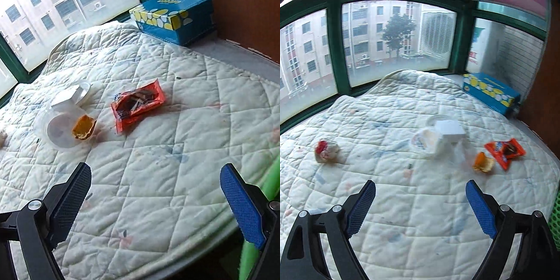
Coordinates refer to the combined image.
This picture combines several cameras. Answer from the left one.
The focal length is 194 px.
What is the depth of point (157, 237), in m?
0.188
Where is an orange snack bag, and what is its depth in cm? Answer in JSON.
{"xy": [138, 105], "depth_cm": 31.6}
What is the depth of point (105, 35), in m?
0.581
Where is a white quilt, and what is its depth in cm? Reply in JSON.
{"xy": [169, 162], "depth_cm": 25.2}
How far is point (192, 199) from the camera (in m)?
0.208
